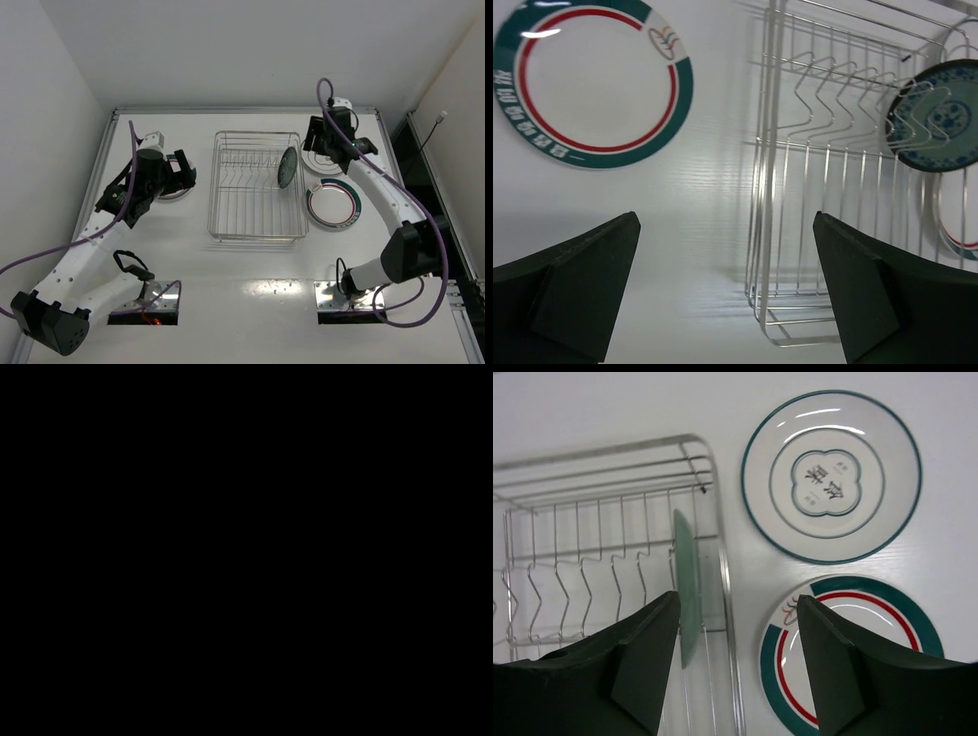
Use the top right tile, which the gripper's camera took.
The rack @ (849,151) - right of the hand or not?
Yep.
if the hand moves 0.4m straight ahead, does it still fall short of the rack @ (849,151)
Nope.
